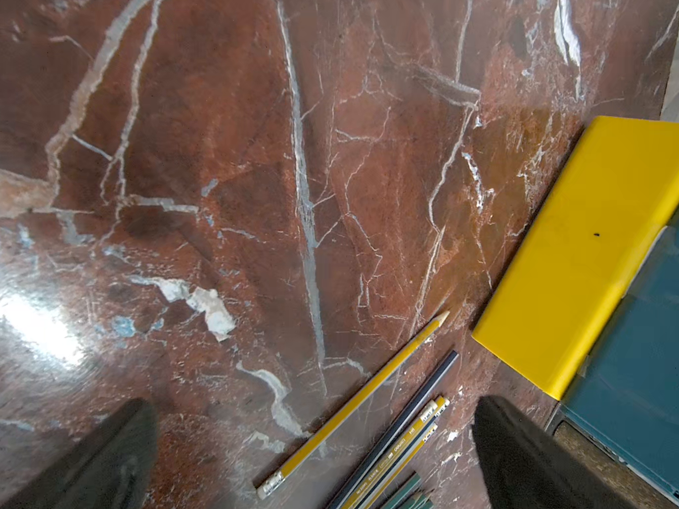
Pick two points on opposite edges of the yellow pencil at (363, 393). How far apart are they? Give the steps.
Actual size ≈ 18.0 cm
Edges: (258, 496), (448, 312)
Apparent size = sqrt((448 - 258)^2 + (496 - 312)^2) = 264 px
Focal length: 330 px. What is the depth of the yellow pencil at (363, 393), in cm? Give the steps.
Depth = focal length * actual size / apparent size = 330 * 18.0 / 264 = 22.5 cm
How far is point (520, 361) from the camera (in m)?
0.255
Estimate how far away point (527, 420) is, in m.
0.081
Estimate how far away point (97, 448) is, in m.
0.073
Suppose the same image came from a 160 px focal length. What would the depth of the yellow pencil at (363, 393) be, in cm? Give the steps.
Depth = focal length * actual size / apparent size = 160 * 18.0 / 264 = 10.9 cm
